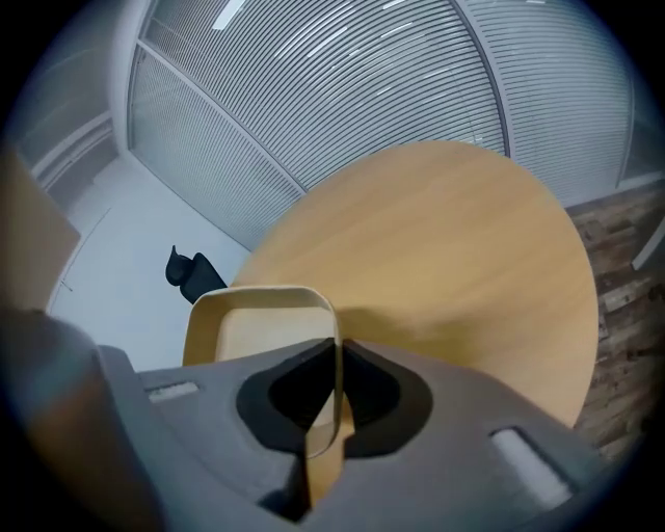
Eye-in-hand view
[request] What is the depth value of pixel 457,196? Roughly is fine. Don't use digits.
[reply] one hundred ninety-five millimetres
[request] Checking: how far is the container @ 260,334 from my camera right now? Roughly is fine. Don't use digits.
[reply] one hundred fifty-eight millimetres
[request] Let me know the depth of pixel 191,215. Roughly is fine. Don't use digits.
[reply] one thousand two hundred eighty-four millimetres
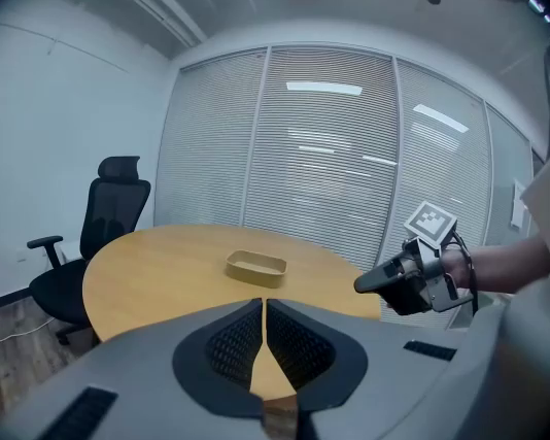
[request] What is the depth value of pixel 362,267? Roughly is fine. Don't use digits.
[reply] one thousand one hundred sixteen millimetres
[request] Checking: how far is pixel 266,116 from my camera right now? Roughly is fine. Don't use digits.
[reply] one thousand one hundred eighty millimetres
[request] Let me know the depth of pixel 321,265. Roughly is fine. Don't use digits.
[reply] six hundred seventeen millimetres
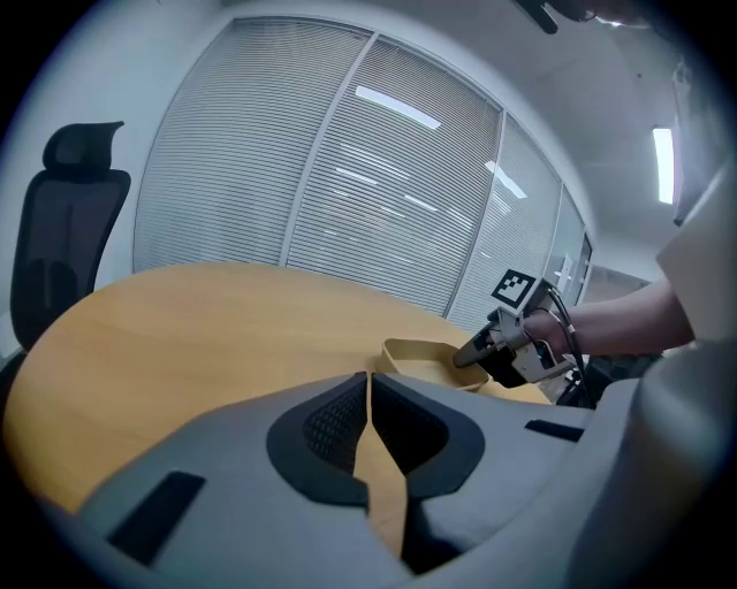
[request] What is the depth value of pixel 335,257? Roughly is fine. Don't use digits.
[reply] nine hundred thirty-four millimetres
[request] Checking: how far is the container @ 420,354 from my camera right now? Roughly is fine. Don't use digits.
[reply] three hundred sixteen millimetres
[request] Let me know the depth of pixel 214,289. Roughly is fine. Don't use digits.
[reply] three hundred twenty-three millimetres
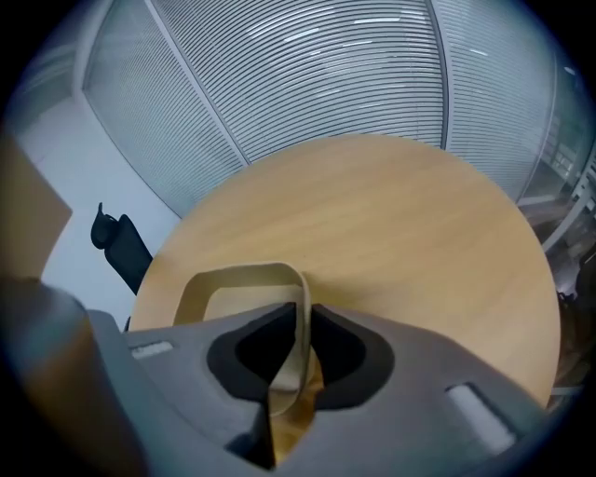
[request] What is the depth value of the tan container @ 233,273? Roughly is fine. Don't use digits.
[reply] one hundred fifty-seven millimetres
[request] Checking: how far is pixel 382,202 from my camera right now? Roughly is fine. Don't use digits.
[reply] one hundred eighty-nine millimetres
[request] Let me know the depth of pixel 183,275. Roughly is fine. Don't use digits.
[reply] two hundred sixty-nine millimetres
